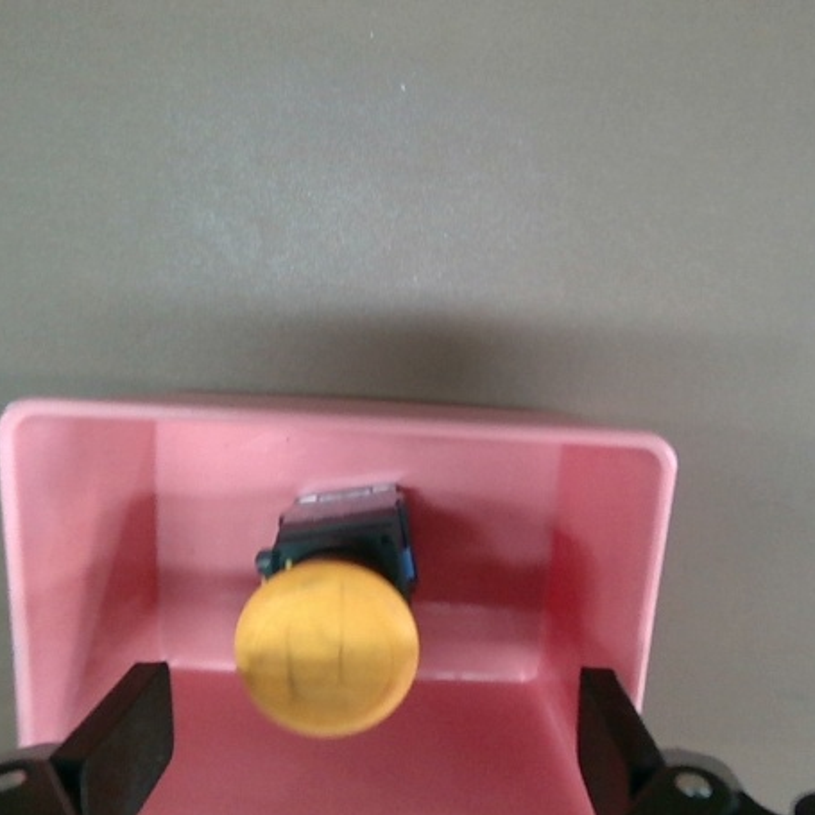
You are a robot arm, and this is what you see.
Is the pink bin seen at (638, 538) left or right of the gripper, and by how much?
A. 0.060 m right
B. 0.060 m left
Answer: A.
I'm the arm. In my wrist camera, how far is the pink bin seen at (638, 538) above or below where I'm pointing?
A. 0.036 m up
B. 0.036 m down
Answer: A.
